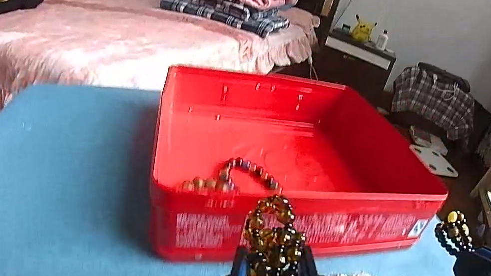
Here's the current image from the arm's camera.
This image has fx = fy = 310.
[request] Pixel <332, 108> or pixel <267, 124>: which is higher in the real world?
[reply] Pixel <332, 108>.
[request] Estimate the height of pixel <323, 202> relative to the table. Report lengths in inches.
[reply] About 2.4 in.
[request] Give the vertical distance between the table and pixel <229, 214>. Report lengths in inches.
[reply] About 2.0 in.
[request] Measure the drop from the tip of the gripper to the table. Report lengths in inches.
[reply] About 3.1 in.
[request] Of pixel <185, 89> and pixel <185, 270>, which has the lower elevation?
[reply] Pixel <185, 270>.
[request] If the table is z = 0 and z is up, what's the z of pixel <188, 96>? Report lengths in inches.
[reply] About 1.1 in.
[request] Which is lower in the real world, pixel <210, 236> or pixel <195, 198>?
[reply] Pixel <210, 236>.
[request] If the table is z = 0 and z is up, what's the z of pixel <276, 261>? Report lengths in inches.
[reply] About 3.7 in.
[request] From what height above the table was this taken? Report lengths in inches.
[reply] About 7.2 in.
